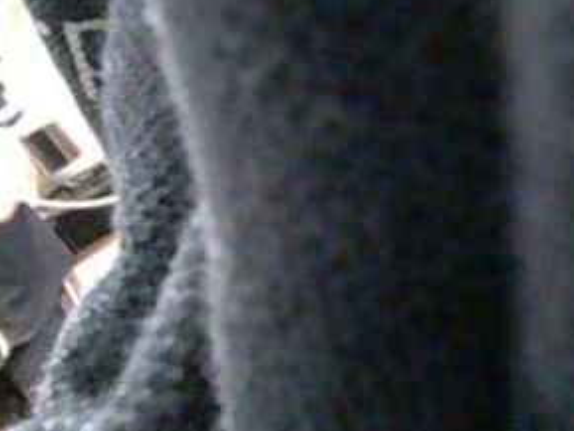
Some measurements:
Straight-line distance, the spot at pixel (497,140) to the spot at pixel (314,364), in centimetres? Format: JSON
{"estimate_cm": 2}
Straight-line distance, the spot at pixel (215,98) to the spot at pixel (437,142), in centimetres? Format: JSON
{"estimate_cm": 2}
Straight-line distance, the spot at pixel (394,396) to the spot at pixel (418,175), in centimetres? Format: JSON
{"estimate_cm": 2}
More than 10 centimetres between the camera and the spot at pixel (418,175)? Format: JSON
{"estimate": false}
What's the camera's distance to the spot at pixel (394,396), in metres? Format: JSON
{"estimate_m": 0.06}
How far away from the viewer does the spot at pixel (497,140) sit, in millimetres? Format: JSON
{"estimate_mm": 60}
